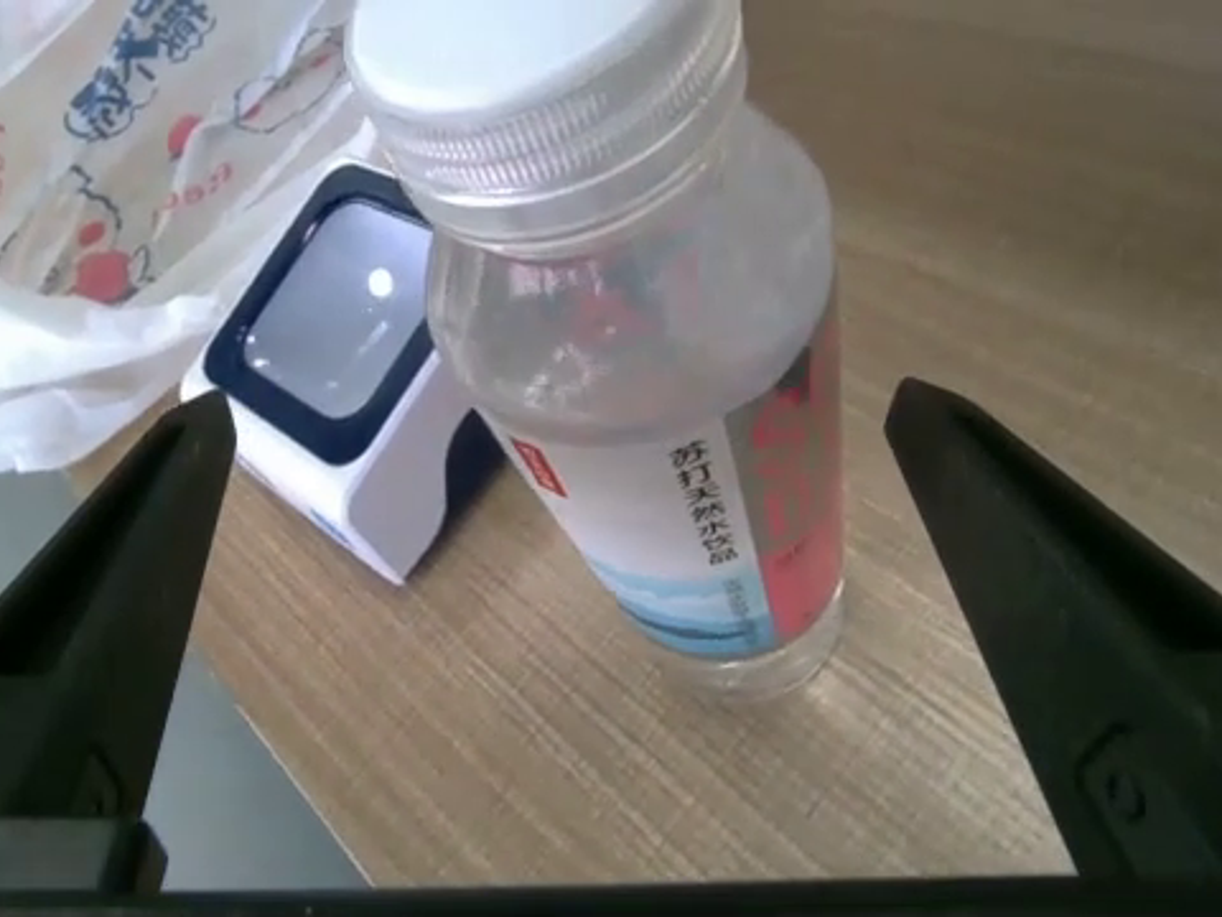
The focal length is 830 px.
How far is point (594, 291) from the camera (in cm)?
9.3
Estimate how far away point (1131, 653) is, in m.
0.076
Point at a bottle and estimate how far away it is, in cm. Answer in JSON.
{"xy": [632, 322], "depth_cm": 9.5}
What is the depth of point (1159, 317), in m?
0.225
